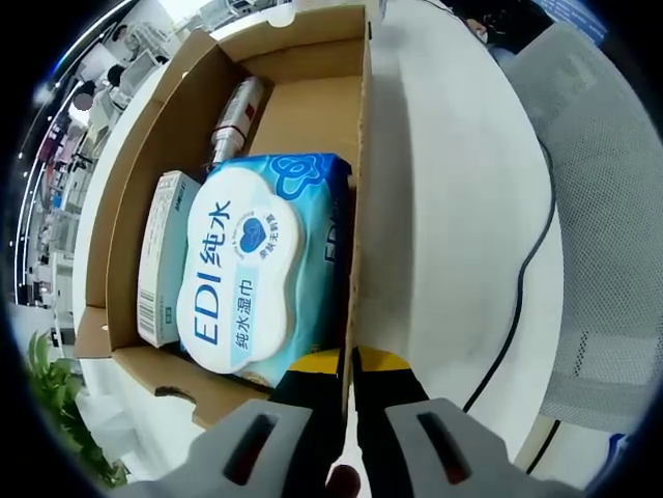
distance camera to the narrow white carton at (165,254): 10.1 cm
the point at (419,285) behind the wet wipes pack at (254,271) (depth): 4.6 cm
depth of the slim metallic bottle at (236,116): 15.2 cm
estimated depth of the point at (242,288): 8.9 cm
depth at the point at (466,106): 15.2 cm
distance from camera to the point at (323,84): 17.8 cm
deeper of the point at (223,324) and the point at (497,228): the point at (497,228)
spatial distance the narrow white carton at (165,254) to the wet wipes pack at (254,271): 7.2 cm
